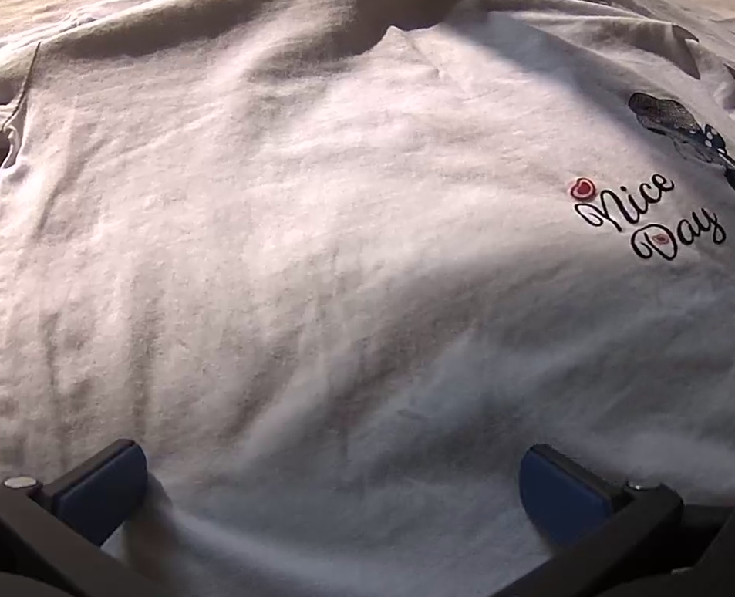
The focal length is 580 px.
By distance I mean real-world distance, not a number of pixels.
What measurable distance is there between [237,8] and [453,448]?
0.248 m

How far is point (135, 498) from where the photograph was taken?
0.126 m

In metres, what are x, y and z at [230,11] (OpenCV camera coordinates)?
(-0.070, -0.151, 0.270)

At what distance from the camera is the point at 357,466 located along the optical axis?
0.476 feet

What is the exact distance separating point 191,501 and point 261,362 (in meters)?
0.045

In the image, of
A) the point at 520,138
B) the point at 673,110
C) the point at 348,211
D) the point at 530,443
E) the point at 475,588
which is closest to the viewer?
the point at 475,588

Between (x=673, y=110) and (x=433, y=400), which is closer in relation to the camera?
(x=433, y=400)

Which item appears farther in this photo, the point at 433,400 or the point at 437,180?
the point at 437,180

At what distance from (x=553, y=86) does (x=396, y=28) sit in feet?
0.315

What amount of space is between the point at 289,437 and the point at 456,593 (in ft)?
0.195

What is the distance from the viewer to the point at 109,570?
0.219 ft

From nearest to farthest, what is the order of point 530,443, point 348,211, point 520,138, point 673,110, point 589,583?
point 589,583
point 530,443
point 348,211
point 520,138
point 673,110

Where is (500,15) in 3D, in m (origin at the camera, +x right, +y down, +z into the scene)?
(0.089, -0.186, 0.339)

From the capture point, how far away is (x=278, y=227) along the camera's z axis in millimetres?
194

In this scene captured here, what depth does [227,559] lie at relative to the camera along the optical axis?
0.415 ft

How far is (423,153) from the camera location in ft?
0.758

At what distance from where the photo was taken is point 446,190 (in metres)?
0.217

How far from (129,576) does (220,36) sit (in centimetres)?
26.5

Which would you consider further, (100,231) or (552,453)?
(100,231)

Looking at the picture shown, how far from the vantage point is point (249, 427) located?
0.149m

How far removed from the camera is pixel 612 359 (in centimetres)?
17.3

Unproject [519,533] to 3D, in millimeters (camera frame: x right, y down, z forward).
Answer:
(40, 60, 137)

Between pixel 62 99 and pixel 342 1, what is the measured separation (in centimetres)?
16.1
